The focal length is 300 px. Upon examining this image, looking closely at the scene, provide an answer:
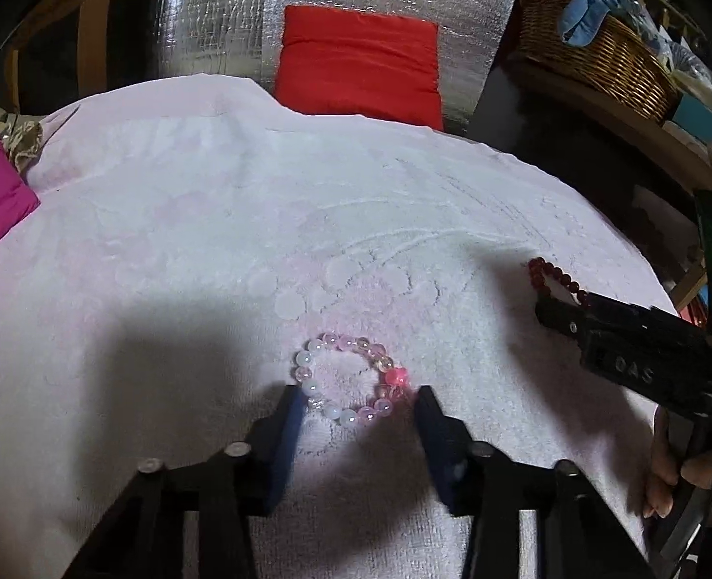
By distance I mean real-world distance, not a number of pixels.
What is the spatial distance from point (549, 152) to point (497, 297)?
3.150 feet

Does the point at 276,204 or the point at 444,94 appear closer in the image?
the point at 276,204

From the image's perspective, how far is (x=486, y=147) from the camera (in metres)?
0.48

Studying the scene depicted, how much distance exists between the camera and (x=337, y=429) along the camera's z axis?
0.11m

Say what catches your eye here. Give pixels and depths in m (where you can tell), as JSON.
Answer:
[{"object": "red bracelet", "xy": [543, 269]}, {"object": "pale pink towel", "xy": [210, 225], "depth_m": 0.185}, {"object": "wicker basket", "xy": [600, 64]}, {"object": "red cushion", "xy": [361, 74], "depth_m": 0.547}]

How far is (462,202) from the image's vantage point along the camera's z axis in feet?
0.87

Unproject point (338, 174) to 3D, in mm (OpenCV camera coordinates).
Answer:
(-15, -106, 260)

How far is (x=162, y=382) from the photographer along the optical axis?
0.360 ft

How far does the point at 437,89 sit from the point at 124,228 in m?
0.75

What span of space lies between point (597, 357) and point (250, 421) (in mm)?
160

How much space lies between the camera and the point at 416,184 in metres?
0.27

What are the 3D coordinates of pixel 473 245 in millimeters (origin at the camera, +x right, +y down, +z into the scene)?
(88, -34, 212)

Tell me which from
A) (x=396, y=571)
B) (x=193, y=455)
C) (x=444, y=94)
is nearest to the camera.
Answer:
(x=396, y=571)

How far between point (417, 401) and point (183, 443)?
0.10 m

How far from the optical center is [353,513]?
89 mm

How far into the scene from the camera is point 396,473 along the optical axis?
0.10m

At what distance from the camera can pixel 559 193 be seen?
41.7 cm

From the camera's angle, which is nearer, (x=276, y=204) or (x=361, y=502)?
(x=361, y=502)
